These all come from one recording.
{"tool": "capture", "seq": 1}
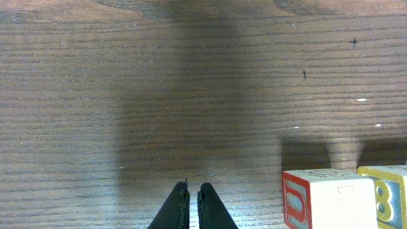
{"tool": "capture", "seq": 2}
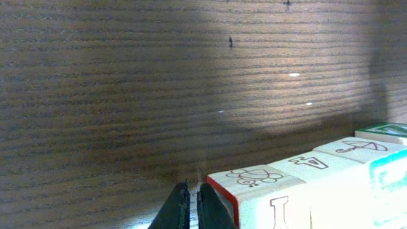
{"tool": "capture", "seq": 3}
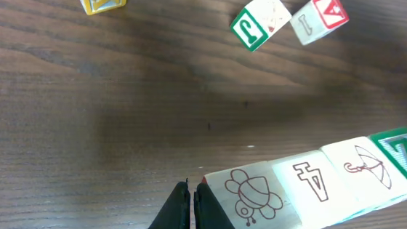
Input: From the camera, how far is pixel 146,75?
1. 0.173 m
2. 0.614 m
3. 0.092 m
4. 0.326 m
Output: 1. 0.173 m
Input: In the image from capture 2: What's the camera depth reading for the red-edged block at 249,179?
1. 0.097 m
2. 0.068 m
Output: 1. 0.097 m
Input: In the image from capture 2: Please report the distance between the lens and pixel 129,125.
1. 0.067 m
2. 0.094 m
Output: 2. 0.094 m
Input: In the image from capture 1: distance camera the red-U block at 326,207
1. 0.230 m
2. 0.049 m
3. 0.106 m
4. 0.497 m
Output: 3. 0.106 m
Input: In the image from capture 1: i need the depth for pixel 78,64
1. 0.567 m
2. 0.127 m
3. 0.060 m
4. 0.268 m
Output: 2. 0.127 m
